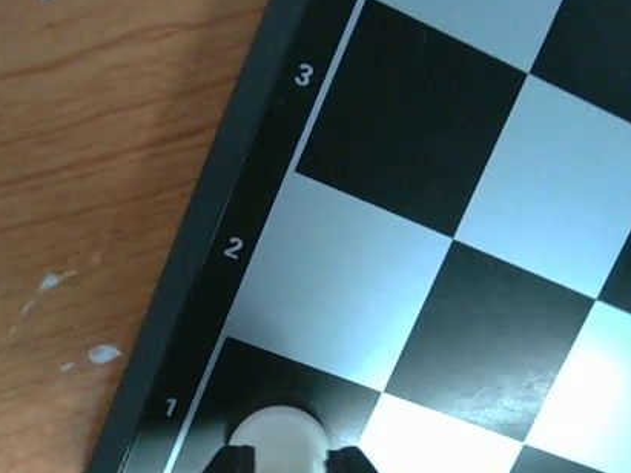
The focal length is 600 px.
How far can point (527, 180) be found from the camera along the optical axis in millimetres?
111

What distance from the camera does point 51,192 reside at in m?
0.11

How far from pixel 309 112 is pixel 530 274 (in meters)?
0.05

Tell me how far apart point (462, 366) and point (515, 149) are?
0.135 ft

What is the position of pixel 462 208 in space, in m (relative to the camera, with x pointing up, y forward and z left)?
(0.005, 0.110, -0.026)

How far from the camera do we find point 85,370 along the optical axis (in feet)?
0.39

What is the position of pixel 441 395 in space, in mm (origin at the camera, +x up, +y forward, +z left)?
(-30, 115, -24)

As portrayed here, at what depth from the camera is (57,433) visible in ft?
0.40

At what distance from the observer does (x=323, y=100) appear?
104 millimetres

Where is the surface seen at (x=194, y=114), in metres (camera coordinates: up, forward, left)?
(0.023, 0.116, 0.023)

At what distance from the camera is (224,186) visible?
0.340ft

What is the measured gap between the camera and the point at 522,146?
0.11 meters

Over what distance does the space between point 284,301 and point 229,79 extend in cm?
4.4

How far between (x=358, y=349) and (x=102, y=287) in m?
0.05

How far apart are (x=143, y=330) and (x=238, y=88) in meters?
0.05

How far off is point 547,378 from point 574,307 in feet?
0.05

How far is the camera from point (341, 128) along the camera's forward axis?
0.10m

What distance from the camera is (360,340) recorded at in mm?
111
